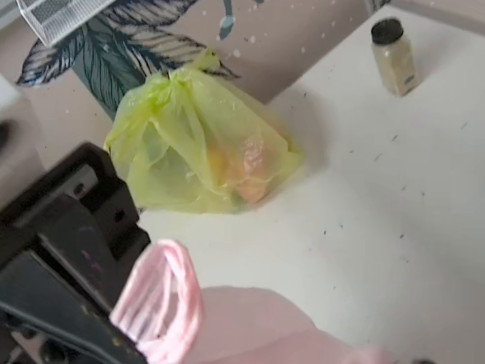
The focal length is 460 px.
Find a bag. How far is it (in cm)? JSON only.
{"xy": [202, 152], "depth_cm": 63.5}
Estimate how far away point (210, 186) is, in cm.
64.1
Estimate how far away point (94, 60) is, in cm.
72.0
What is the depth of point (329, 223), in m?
0.602
